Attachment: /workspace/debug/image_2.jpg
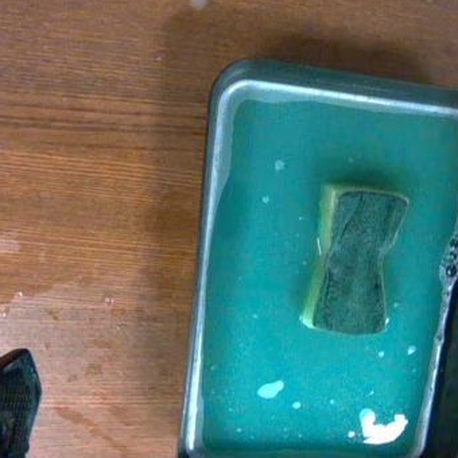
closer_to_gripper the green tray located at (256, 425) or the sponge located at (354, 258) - the sponge
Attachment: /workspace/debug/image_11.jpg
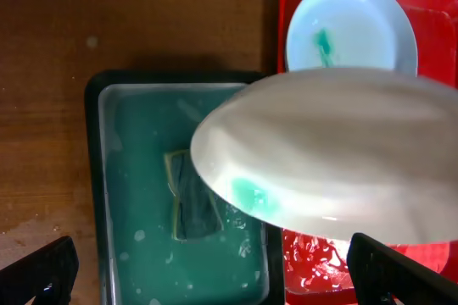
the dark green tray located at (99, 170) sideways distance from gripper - 11.7 cm to the left
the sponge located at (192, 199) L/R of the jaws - left
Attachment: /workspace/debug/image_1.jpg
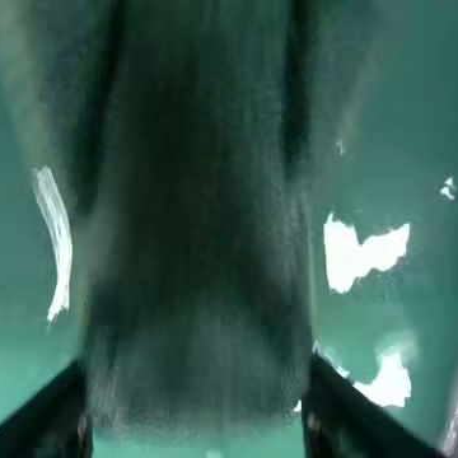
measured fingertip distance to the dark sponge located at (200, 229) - 3.6 cm
